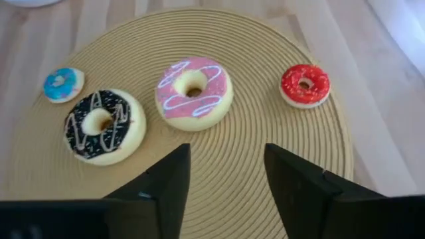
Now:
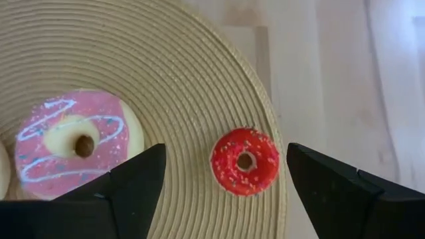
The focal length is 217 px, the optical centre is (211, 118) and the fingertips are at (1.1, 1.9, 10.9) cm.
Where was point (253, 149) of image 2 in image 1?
[308, 73]
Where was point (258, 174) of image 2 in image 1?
[317, 87]
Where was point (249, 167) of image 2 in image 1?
[308, 88]
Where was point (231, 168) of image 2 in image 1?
[296, 86]
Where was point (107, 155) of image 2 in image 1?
[215, 87]
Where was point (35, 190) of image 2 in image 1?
[173, 114]
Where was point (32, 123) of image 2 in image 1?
[166, 77]
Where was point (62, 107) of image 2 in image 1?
[182, 66]
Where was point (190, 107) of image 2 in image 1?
[257, 66]
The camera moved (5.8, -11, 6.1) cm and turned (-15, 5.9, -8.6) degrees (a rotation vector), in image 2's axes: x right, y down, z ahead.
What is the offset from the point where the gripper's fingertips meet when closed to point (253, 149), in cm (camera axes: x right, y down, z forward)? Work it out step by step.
In image 1: (308, 73)
Lens distortion: small
Corrected for the turn = (308, 73) rotated by (15, -5.9, 8.6) degrees = (299, 27)
Shift in y = 27 - 149 = -122 px
Pixels from centre = 27 - 118 = -91 px
Depth = (focal length × move down - pixels from centre × move ahead) / shift = (217 × (-11) - (-91) × 6.1) / (-122) = (-2387 - (-555.1)) / (-122) = -1831.9 / (-122) = 15.0 cm
Right of the camera = (x - centre x) × depth / focal length = (253 - 211) × 15.0 / 217 = 2.9 cm
Down from the camera = (y - centre y) × depth / focal length = (149 - 118) × 15.0 / 217 = 2.1 cm
Offset = (right, down, depth) - fingertips = (2.9, 2.1, 15.0) - (1.1, 1.9, 10.9) = (1.8, 0.2, 4.1) cm
If I closed now, would that point be between the fingertips? no
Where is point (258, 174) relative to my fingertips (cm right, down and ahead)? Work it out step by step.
In image 1: (317, 87)
Lens distortion: small
Corrected for the turn = (317, 87) rotated by (15, -5.9, 8.6) degrees = (304, 44)
Shift in y = 44 - 174 = -130 px
Pixels from centre = 44 - 118 = -74 px
Depth = (focal length × move down - pixels from centre × move ahead) / shift = (217 × (-11) - (-74) × 6.1) / (-130) = (-2387 - (-451.4)) / (-130) = -1935.6 / (-130) = 14.9 cm
Right of the camera = (x - centre x) × depth / focal length = (258 - 211) × 14.9 / 217 = 3.2 cm
Down from the camera = (y - centre y) × depth / focal length = (174 - 118) × 14.9 / 217 = 3.8 cm
Offset = (right, down, depth) - fingertips = (3.2, 3.8, 14.9) - (1.1, 1.9, 10.9) = (2.1, 1.9, 4.0) cm
If I closed now, would that point be between the fingertips? no
